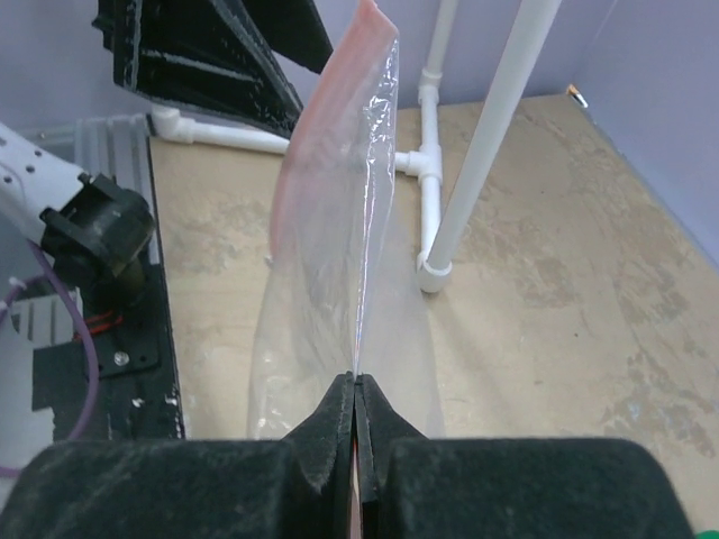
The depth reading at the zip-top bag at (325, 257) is 7 inches.
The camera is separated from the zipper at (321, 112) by 7 inches.
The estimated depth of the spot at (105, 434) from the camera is 18 inches.
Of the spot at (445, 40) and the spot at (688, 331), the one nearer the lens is the spot at (688, 331).
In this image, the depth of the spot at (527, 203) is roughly 27 inches.
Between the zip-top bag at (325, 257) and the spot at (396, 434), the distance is 4 inches.
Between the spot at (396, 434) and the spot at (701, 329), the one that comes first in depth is the spot at (396, 434).
